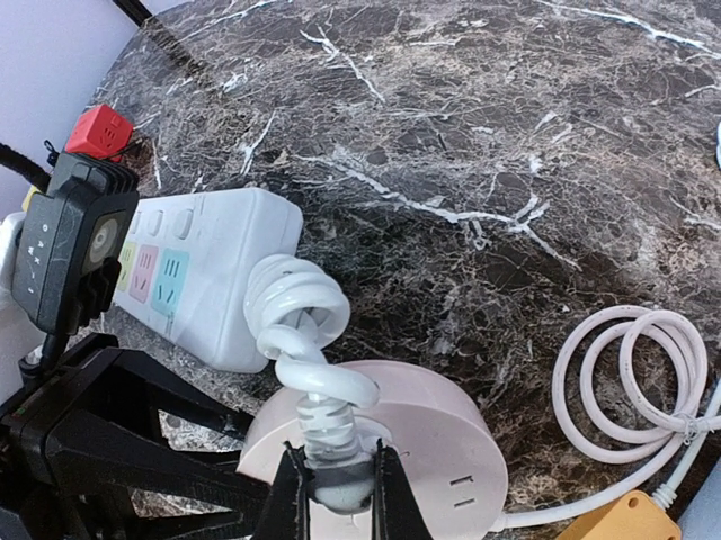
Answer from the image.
Operator: Which is nearer in depth, the plug near (x=335, y=470) or point (x=290, y=73)?
Robot: plug near (x=335, y=470)
Operator: Please compare point (x=608, y=366) and point (x=90, y=398) and say which is nearer to the camera.
Robot: point (x=90, y=398)
Operator: Compute the depth of the round socket near (x=442, y=437) in camera coordinates. Use inches. Number only.
Robot: 4.3
